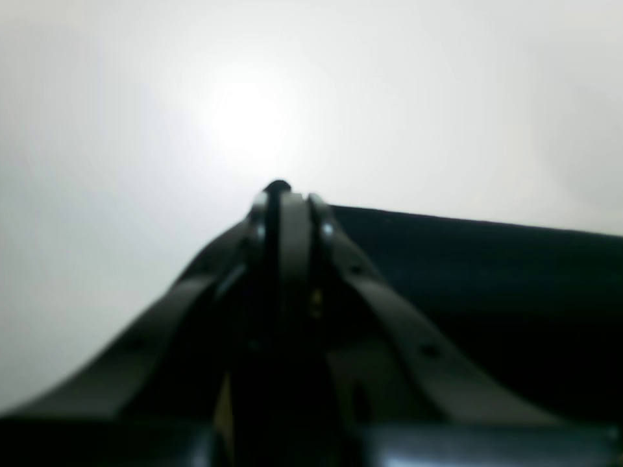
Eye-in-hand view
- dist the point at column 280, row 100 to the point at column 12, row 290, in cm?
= 19.2
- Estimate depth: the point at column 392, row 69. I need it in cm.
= 27.3
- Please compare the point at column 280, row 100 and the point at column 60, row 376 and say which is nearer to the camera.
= point at column 60, row 376
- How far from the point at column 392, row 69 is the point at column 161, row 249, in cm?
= 21.3
